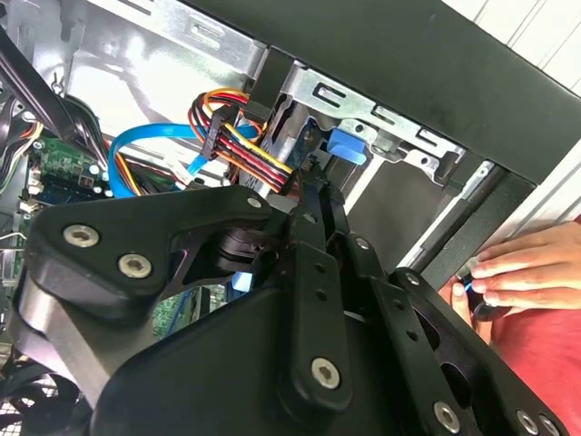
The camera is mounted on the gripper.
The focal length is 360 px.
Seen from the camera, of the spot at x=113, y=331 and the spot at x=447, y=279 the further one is the spot at x=447, y=279.
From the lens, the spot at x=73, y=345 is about 7 cm away.
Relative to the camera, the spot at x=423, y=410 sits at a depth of 6 cm.
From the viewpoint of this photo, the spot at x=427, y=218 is 18 cm away.
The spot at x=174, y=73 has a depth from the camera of 28 cm.
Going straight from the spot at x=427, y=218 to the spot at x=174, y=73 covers 21 cm.
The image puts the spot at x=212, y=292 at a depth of 38 cm.
